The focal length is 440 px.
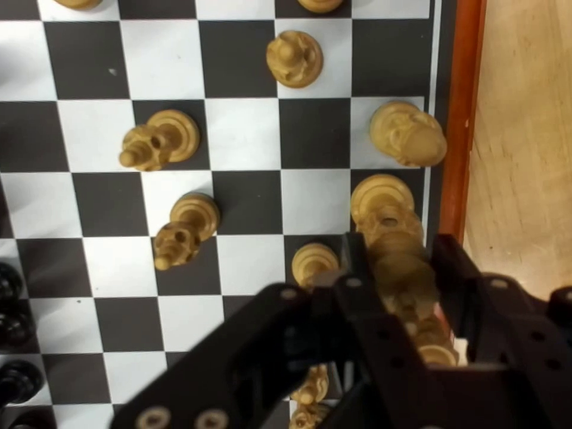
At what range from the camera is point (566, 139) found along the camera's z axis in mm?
252

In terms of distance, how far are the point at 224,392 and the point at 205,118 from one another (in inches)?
7.16

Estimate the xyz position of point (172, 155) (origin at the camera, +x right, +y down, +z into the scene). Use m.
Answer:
(-0.059, -0.031, 0.237)

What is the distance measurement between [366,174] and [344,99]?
0.142ft

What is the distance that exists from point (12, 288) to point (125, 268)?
6.7 cm

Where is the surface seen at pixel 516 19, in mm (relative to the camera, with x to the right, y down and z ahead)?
(129, -109, 235)

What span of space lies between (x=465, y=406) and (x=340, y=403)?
0.078ft

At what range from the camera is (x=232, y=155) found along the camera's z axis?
0.813ft

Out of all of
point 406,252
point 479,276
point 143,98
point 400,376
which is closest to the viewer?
point 400,376

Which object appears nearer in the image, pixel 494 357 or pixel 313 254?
pixel 494 357

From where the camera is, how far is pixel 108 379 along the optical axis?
0.298m

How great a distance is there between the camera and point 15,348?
0.959 ft

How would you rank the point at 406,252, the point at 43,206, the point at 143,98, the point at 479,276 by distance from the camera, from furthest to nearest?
the point at 43,206 → the point at 143,98 → the point at 406,252 → the point at 479,276

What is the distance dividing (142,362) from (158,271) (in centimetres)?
6.6

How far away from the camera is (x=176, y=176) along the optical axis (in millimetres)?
254

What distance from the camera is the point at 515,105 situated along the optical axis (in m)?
0.248

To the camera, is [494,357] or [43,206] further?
[43,206]

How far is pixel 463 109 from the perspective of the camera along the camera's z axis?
235 mm

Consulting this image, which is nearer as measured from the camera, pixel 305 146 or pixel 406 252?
pixel 406 252

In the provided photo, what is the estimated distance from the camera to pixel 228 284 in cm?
27.1

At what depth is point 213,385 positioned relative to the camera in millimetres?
87

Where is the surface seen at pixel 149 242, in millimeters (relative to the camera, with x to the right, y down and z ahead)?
(-80, 17, 267)

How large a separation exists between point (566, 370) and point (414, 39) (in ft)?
0.617
